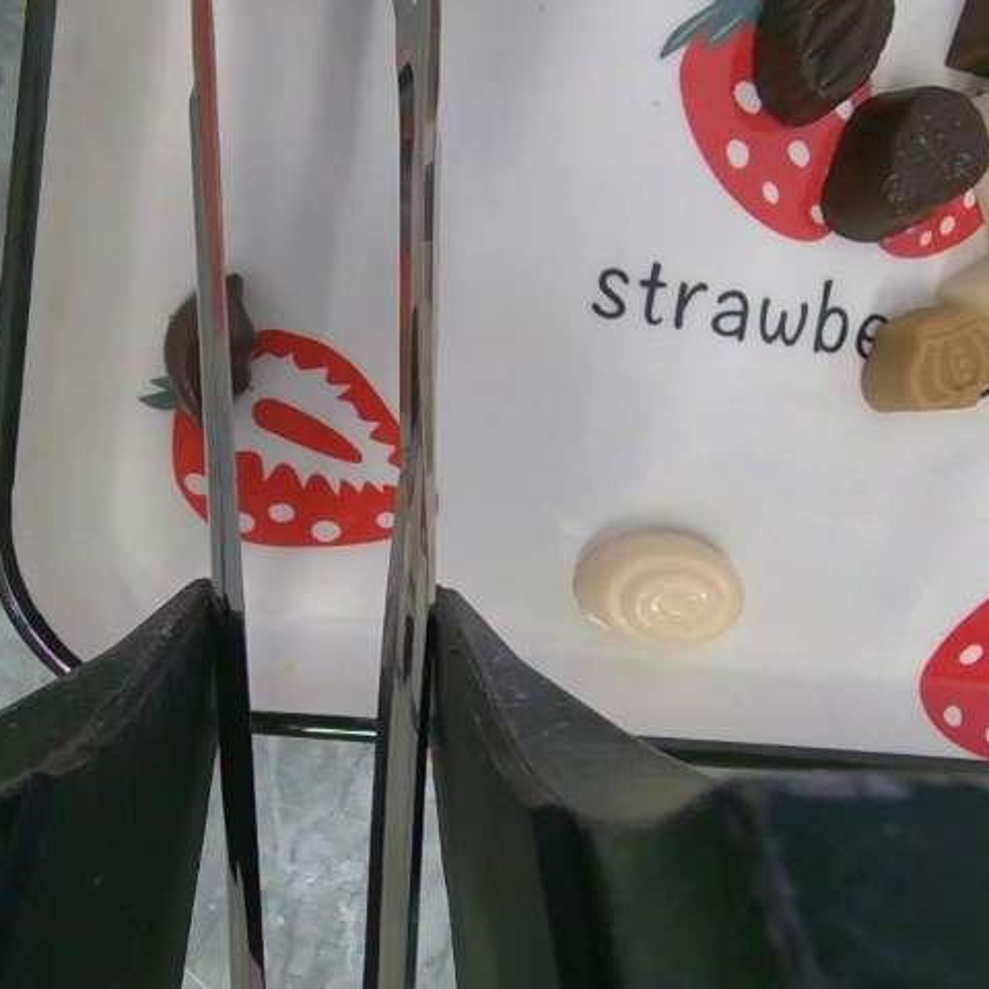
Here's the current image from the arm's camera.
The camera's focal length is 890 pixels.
**If we moved the round cream chocolate at (654, 582) instead of the camera, which way sideways would it need to go to be horizontally centred in the photo?**
left

**From the strawberry tray at (981, 551), in which camera directions and by how much does the round cream chocolate at (654, 582) lie? Left/right, up/down, forward/back please. (in millimetres)**
left by 90 millimeters, then down by 6 millimeters, then back by 18 millimeters

